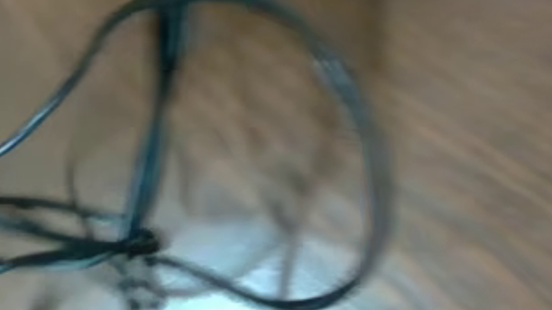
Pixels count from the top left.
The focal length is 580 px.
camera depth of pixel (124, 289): 12.6 inches.
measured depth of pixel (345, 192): 11.0 inches.
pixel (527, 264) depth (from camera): 9.8 inches.
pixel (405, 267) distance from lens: 10.5 inches.
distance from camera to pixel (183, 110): 12.5 inches.
